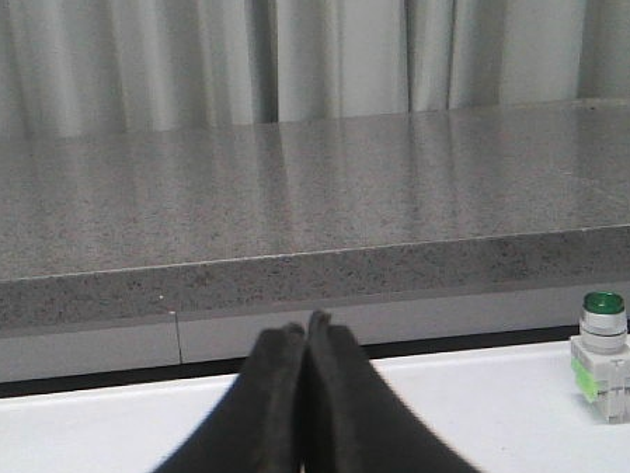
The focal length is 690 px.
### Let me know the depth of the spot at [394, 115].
1.133 m.

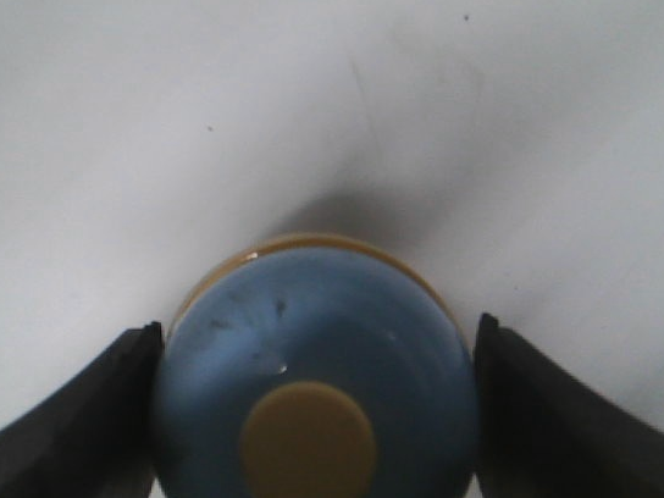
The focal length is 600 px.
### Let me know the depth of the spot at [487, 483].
0.107 m.

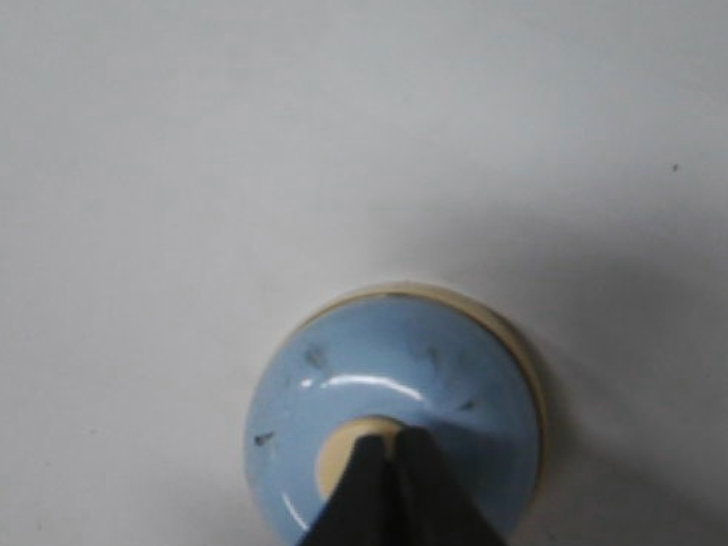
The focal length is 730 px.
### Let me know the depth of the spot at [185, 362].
0.174 m.

